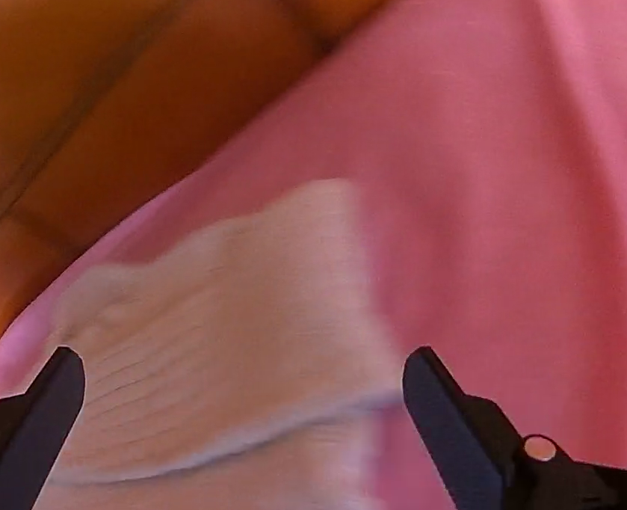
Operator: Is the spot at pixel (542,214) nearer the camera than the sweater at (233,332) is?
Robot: Yes.
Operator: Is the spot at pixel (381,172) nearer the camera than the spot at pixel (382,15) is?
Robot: Yes.
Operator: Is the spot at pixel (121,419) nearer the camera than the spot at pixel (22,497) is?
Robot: No.
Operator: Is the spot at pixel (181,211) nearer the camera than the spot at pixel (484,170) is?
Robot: No.
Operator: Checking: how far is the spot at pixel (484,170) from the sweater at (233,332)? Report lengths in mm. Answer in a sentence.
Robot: In the real scene, the spot at pixel (484,170) and the sweater at (233,332) are separated by 173 mm, point to point.
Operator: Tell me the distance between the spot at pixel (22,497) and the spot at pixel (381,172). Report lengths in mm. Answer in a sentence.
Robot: The direct distance between the spot at pixel (22,497) and the spot at pixel (381,172) works out to 257 mm.
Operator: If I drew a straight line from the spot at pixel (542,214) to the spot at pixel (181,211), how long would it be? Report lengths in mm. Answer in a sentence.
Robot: The distance separating the spot at pixel (542,214) and the spot at pixel (181,211) is roughly 309 mm.
